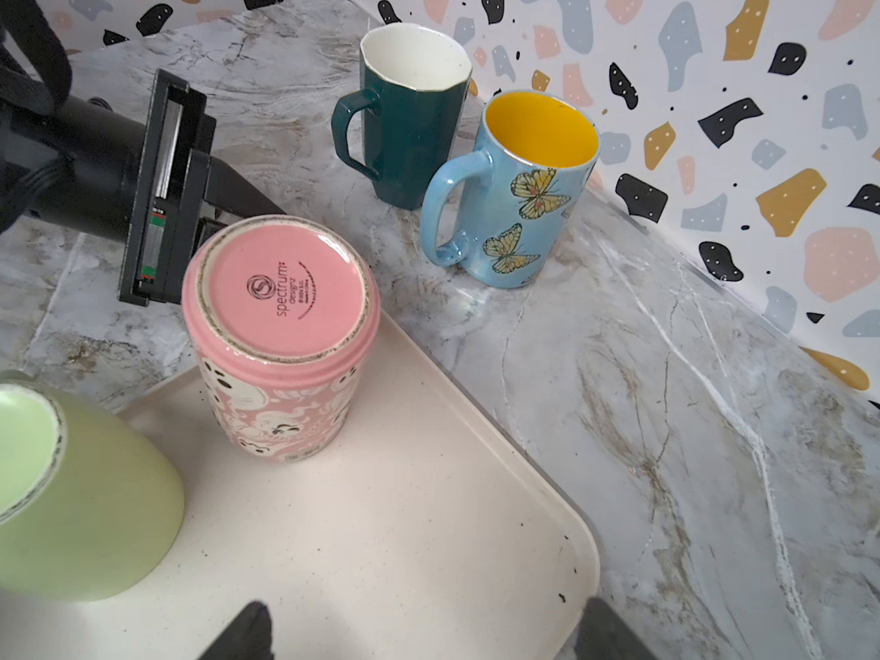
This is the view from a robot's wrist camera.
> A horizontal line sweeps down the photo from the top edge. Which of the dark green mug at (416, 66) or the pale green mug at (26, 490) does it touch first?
the dark green mug
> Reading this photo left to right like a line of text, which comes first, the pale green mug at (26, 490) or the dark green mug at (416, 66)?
the pale green mug
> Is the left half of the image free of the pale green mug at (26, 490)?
no
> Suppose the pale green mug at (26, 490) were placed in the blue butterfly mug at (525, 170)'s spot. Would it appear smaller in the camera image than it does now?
yes
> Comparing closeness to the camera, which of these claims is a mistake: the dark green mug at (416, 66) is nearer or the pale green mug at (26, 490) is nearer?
the dark green mug is nearer
